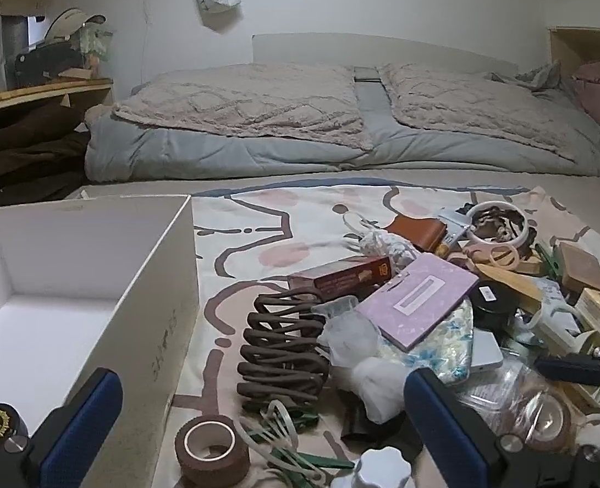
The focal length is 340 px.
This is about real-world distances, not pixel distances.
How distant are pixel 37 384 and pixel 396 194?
1.834 feet

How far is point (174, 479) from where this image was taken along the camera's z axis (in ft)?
0.518

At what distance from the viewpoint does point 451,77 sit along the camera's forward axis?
0.960 meters

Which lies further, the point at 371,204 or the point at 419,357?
the point at 371,204

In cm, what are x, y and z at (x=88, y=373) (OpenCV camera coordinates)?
(-7.8, 4.7, 10.2)

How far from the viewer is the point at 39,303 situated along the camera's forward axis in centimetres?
30.1

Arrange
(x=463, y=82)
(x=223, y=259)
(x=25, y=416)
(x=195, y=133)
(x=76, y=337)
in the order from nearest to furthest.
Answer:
(x=25, y=416) < (x=76, y=337) < (x=223, y=259) < (x=195, y=133) < (x=463, y=82)

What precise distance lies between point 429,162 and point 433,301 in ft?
2.337

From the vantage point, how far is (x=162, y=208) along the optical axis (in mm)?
291

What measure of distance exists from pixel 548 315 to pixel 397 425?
0.512 feet

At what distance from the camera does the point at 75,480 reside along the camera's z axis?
2.27 inches

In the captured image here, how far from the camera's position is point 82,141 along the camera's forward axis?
726mm

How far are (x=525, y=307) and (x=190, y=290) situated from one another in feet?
0.986

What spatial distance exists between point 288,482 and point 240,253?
0.306 meters

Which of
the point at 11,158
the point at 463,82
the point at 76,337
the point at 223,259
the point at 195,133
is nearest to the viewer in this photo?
the point at 76,337

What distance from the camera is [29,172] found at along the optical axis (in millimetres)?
541

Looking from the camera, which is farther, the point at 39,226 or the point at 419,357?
the point at 39,226

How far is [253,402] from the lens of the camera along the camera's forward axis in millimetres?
210

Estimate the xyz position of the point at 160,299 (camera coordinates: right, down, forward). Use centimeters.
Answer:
(-8.7, 3.4, 19.8)

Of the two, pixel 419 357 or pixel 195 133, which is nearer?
pixel 419 357

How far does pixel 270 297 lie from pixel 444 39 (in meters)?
1.364

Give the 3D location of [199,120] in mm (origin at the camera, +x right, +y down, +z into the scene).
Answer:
(-248, -320, 802)

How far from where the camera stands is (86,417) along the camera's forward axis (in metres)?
0.071
